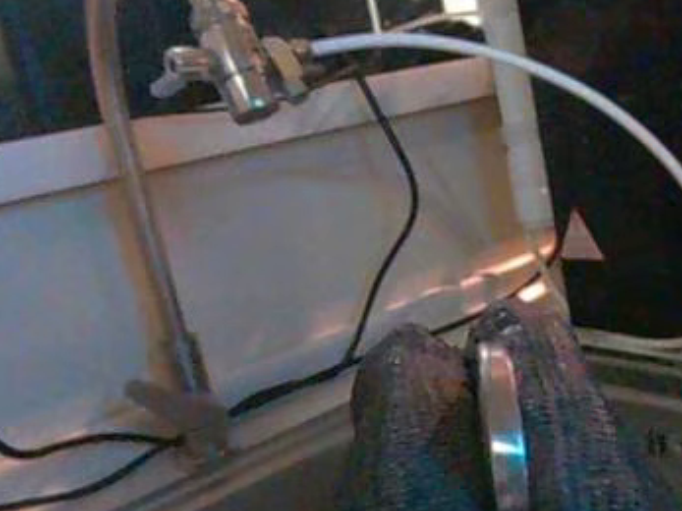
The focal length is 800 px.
lens-to-thin metal utensil handle at (x=496, y=429) distance (cm): 7
measured distance the thin metal utensil handle at (x=496, y=429) to the surface at (x=130, y=109) (cm): 53
the surface at (x=519, y=423) depth (cm): 7
